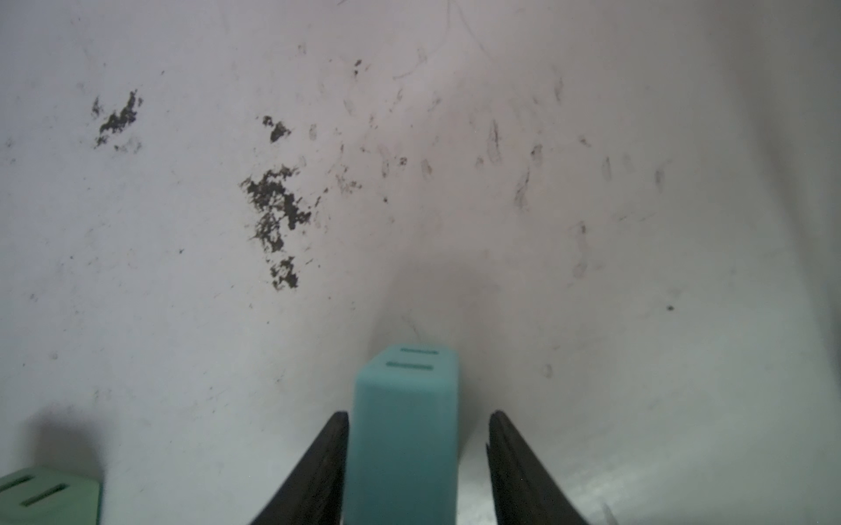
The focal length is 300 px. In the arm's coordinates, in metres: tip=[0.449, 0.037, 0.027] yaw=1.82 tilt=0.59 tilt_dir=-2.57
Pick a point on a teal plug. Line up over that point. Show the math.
Teal plug: pixel (418, 495)
Where the gripper would land: (416, 426)
Gap right in the picture ≈ 0.007 m
Gap up in the picture ≈ 0.000 m
Picture right, in the arm's axes = (cos(yaw), sin(yaw)) = (cos(1.82), sin(1.82)) = (-0.247, 0.969)
Picture up, in the arm's axes = (-sin(yaw), cos(yaw)) = (-0.969, -0.247)
Move = gap right × picture right + gap up × picture up = 0.007 × (-0.247, 0.969) + 0.000 × (-0.969, -0.247) = (-0.002, 0.007) m
Target = tip + move = (0.449, 0.037) + (-0.002, 0.007) = (0.447, 0.044) m
Distance to move = √((-0.002)² + 0.007²) = 0.007 m
Lined up to begin with (within 0.02 m)? 0.007 < 0.02, so yes
